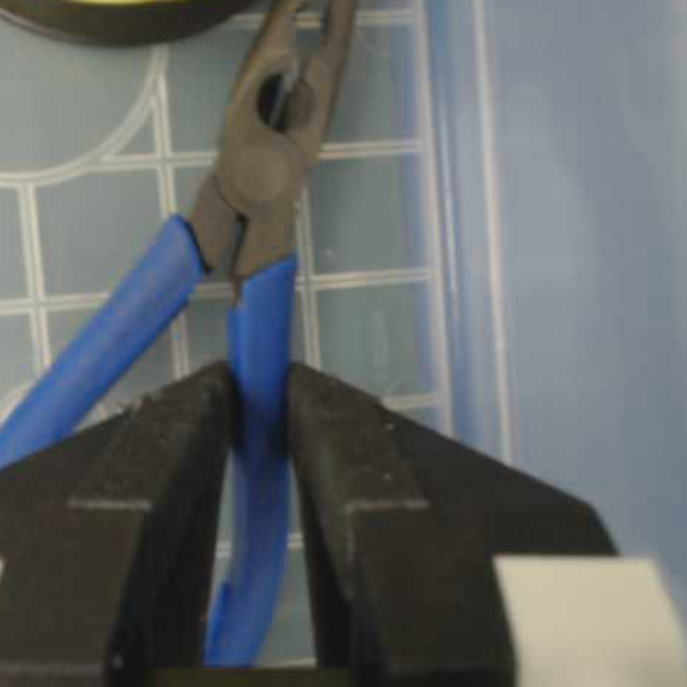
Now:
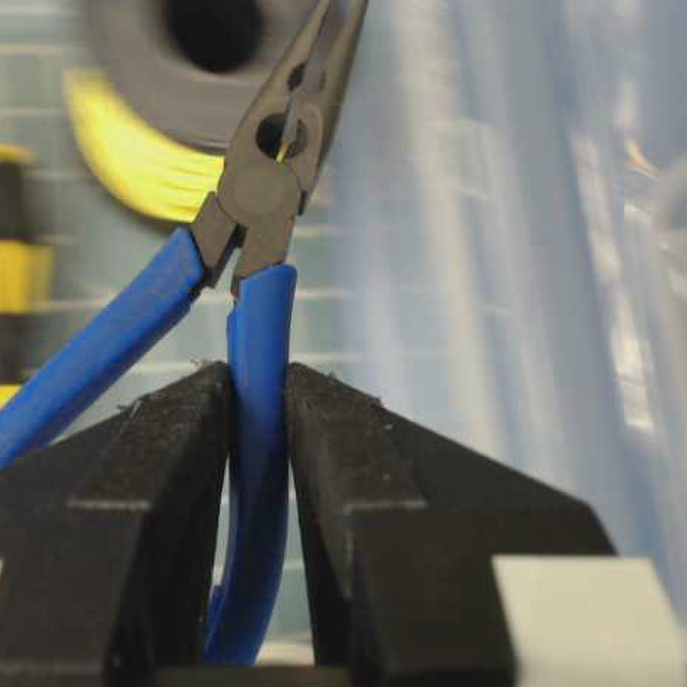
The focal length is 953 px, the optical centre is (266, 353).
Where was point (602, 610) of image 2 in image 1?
on the gripper
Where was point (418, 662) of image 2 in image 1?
on the gripper
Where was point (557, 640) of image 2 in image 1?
on the gripper
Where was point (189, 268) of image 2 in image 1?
moved
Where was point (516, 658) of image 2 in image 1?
on the gripper
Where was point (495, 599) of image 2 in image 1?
on the gripper
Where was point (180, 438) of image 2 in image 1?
on the gripper
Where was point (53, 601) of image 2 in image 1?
on the gripper
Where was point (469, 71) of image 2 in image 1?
out of view
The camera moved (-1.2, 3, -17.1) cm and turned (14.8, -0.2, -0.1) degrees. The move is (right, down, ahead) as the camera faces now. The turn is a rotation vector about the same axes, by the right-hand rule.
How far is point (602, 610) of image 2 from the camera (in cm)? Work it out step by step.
Match in image 1: it moves with the camera, so can't triangulate
Estimated depth: about 7.7 cm
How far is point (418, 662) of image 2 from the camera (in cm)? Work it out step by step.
Match in image 1: it moves with the camera, so can't triangulate
Estimated depth: about 7.7 cm
